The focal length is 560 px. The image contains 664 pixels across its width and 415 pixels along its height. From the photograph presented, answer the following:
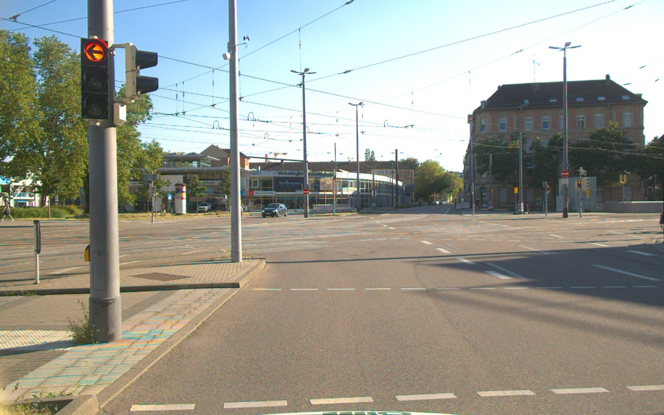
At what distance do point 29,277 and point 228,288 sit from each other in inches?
202

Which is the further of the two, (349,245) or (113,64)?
(349,245)

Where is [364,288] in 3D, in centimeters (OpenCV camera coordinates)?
(51, 151, 1050)

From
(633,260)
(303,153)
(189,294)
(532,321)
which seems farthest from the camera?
(303,153)

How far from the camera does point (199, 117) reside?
84.5ft

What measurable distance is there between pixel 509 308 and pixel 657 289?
420 cm

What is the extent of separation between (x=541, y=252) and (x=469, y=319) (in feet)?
37.8

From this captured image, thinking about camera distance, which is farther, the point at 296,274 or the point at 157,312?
the point at 296,274

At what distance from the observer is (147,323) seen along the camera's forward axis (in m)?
7.10

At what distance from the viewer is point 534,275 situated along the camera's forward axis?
12.8m

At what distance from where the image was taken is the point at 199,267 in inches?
495

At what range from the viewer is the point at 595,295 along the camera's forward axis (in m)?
9.95

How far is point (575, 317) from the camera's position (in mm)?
7951

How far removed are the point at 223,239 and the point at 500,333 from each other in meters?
18.8

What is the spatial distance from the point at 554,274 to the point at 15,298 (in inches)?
433

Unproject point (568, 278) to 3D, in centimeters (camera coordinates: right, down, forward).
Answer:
(506, 156, 1224)

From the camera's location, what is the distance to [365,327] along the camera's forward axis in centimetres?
726

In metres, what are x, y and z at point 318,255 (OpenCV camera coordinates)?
(-0.56, 1.46, 16.82)

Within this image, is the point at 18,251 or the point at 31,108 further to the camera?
the point at 31,108

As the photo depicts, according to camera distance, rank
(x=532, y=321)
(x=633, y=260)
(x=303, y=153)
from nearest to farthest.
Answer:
(x=532, y=321) < (x=633, y=260) < (x=303, y=153)

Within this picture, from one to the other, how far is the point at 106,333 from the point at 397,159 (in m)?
55.1

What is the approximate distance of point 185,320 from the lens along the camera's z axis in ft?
23.9

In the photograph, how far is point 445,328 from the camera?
23.4ft
